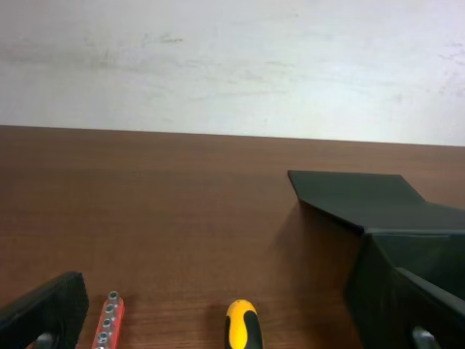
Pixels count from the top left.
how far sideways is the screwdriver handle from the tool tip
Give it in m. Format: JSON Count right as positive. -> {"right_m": 0.004}
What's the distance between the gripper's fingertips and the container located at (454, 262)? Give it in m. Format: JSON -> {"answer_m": 0.295}
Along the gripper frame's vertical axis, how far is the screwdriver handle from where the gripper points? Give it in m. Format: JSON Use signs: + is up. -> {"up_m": -0.136}
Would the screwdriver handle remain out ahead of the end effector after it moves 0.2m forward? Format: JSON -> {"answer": false}
